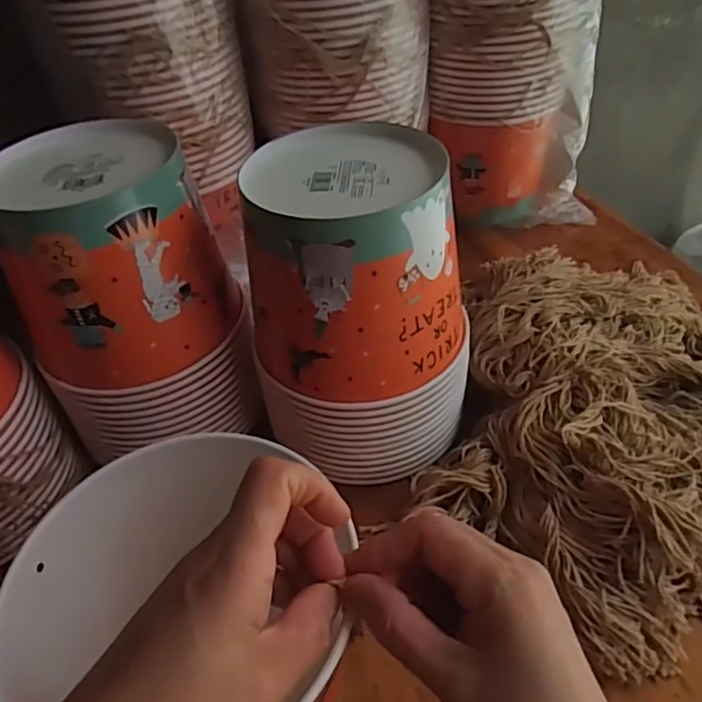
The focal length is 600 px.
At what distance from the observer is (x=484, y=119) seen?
611 millimetres

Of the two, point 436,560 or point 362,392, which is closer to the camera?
point 436,560

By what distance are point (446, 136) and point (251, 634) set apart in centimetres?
55.4

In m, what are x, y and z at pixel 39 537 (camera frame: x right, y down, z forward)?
(-0.154, 0.092, 0.298)

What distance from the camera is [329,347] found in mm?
378

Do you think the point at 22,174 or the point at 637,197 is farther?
the point at 637,197

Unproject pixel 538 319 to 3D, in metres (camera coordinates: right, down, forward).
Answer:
(0.147, -0.025, 0.473)

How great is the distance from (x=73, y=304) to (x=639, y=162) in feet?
3.47

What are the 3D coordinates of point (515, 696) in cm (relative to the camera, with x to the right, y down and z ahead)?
(6.0, 12.7, 22.1)

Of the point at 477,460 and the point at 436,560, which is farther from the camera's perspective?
the point at 477,460

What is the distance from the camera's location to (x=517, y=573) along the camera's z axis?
0.771 ft

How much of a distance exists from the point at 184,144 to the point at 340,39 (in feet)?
0.52

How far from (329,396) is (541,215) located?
413 mm

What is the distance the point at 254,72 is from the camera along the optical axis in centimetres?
54.5

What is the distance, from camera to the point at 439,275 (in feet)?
1.23

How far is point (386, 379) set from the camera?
396 millimetres

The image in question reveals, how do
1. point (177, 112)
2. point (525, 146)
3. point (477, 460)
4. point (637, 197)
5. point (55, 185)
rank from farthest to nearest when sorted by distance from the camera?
point (637, 197), point (525, 146), point (177, 112), point (477, 460), point (55, 185)

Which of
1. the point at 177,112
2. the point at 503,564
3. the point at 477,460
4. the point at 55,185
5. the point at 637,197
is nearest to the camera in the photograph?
the point at 503,564

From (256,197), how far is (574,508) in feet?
0.91

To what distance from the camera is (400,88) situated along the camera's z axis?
549mm

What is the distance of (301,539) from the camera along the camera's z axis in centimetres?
26.3

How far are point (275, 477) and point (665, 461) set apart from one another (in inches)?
11.39

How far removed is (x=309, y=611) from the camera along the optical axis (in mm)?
235
